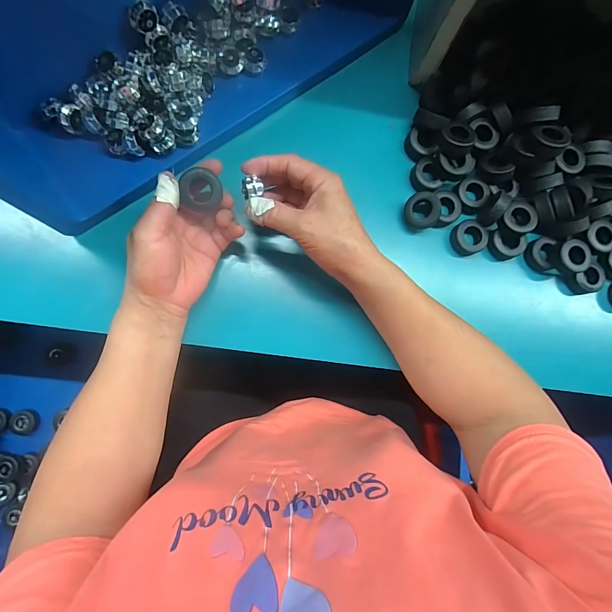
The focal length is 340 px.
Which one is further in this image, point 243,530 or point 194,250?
point 194,250

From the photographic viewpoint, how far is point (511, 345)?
385 millimetres

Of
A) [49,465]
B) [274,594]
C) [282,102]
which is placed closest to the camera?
[274,594]

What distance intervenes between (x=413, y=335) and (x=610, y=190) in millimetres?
310

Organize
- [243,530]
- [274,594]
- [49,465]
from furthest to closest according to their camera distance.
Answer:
1. [49,465]
2. [243,530]
3. [274,594]

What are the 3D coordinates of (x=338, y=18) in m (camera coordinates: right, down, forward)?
(0.037, -0.329, 0.386)

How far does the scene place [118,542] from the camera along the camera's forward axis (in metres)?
0.233

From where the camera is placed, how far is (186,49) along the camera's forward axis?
327mm

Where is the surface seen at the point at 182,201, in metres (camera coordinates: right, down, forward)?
(-0.108, -0.092, 0.295)

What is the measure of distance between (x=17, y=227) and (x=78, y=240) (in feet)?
0.174

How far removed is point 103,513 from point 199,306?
186mm

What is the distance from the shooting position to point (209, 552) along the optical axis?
0.672 feet

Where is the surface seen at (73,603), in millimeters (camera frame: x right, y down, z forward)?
(-133, 170, 193)

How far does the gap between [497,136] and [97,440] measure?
494mm

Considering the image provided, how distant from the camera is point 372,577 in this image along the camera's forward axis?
18.3cm

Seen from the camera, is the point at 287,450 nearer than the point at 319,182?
No

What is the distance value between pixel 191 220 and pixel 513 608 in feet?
1.163

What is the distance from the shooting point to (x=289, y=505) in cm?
24.0

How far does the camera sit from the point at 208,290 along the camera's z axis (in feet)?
1.126

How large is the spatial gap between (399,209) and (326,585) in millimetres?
341

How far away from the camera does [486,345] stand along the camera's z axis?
11.79 inches

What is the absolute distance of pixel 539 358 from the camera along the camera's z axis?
38.7 centimetres
